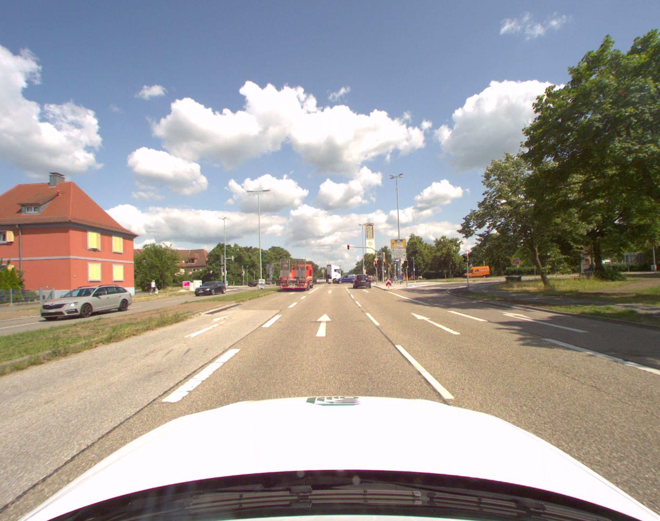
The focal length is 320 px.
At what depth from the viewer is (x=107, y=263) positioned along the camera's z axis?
29728 millimetres

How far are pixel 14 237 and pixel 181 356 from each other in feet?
99.3

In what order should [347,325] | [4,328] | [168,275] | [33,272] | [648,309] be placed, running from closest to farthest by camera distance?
[347,325], [648,309], [4,328], [33,272], [168,275]

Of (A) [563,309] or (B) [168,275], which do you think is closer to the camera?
(A) [563,309]

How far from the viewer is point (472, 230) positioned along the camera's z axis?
25.5 meters

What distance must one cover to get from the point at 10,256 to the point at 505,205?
123 ft

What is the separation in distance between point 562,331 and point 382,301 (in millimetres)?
10961

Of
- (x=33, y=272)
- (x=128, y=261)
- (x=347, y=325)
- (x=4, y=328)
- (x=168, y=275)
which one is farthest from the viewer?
(x=168, y=275)

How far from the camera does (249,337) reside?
807cm

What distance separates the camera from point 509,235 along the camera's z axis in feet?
75.6

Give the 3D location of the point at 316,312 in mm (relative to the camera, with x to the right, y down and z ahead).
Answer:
(-578, 2177, 13343)

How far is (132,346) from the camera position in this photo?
7.21 m

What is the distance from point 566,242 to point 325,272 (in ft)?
142

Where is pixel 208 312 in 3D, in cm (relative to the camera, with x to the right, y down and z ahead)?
(-527, 226, 1380)

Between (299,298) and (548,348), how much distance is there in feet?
54.5

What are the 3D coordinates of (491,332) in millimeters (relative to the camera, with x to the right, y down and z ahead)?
(4207, 1859, 8284)

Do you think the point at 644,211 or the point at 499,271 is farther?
the point at 499,271

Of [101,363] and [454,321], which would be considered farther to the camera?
[454,321]

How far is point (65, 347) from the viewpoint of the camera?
21.1 ft

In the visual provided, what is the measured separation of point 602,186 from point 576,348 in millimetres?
13846

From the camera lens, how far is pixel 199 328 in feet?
31.6

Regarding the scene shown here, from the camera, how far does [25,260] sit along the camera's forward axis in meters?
25.8

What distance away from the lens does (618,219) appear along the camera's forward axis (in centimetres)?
2820
